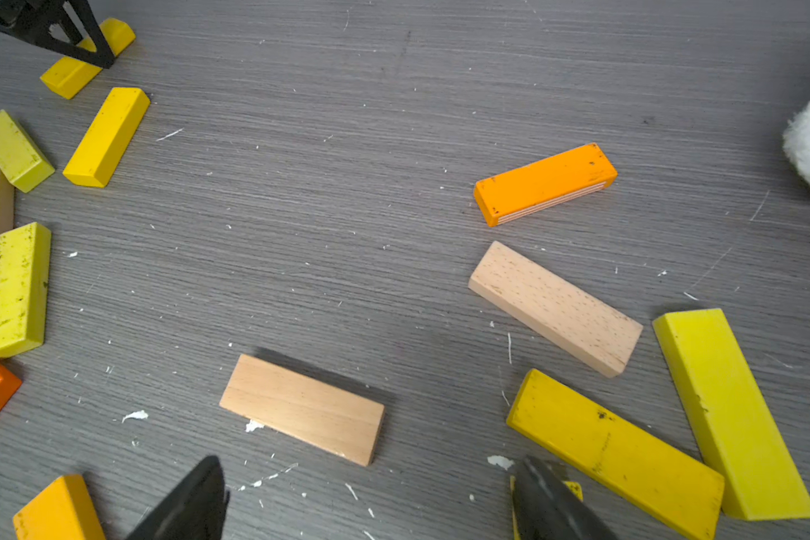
Work out how long the short yellow block located at (95, 159) is.
9.4 cm
Tell me how wide the short yellow block located at (95, 159) is.
3.4 cm
